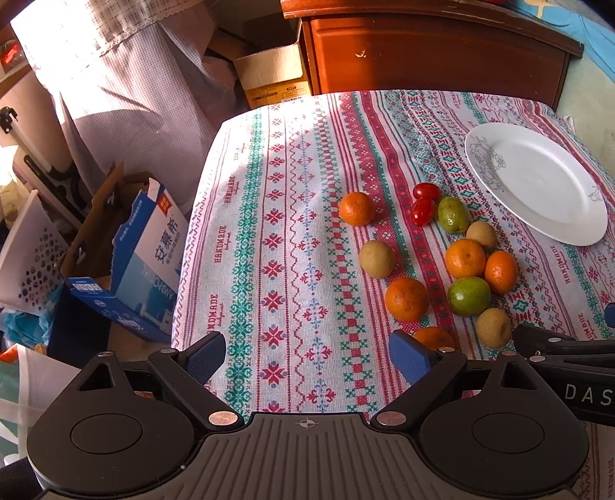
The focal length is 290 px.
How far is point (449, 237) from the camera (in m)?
0.226
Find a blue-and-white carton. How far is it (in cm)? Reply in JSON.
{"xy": [122, 262], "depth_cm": 37.4}
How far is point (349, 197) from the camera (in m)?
0.233
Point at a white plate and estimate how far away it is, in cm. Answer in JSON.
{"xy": [532, 176], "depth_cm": 24.6}
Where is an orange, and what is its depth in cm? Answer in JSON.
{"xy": [406, 297], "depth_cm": 17.8}
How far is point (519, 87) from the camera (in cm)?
30.8
